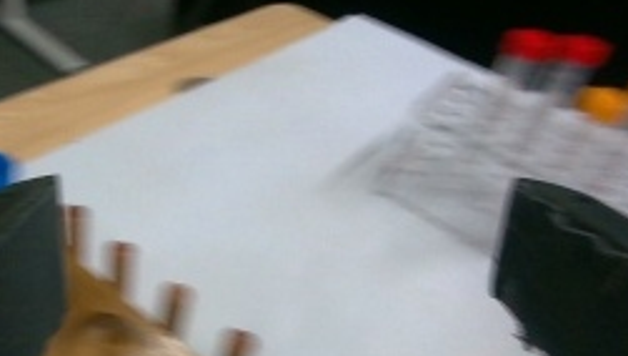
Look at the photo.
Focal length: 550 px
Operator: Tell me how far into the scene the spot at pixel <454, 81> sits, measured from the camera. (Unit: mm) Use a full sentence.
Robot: Looking through the camera, the spot at pixel <454, 81> is about 398 mm away.
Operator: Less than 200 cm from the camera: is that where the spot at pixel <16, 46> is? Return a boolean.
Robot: true
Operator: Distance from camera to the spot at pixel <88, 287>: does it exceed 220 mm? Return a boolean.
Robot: false
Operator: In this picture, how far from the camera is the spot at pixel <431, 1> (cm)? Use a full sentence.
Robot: The spot at pixel <431, 1> lies at roughly 116.7 cm from the camera.
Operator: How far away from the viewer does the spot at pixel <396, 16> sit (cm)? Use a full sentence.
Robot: From the viewpoint of this photo, the spot at pixel <396, 16> is 124.1 cm away.
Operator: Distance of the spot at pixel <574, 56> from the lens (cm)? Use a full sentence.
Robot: The spot at pixel <574, 56> has a depth from the camera of 34.6 cm.
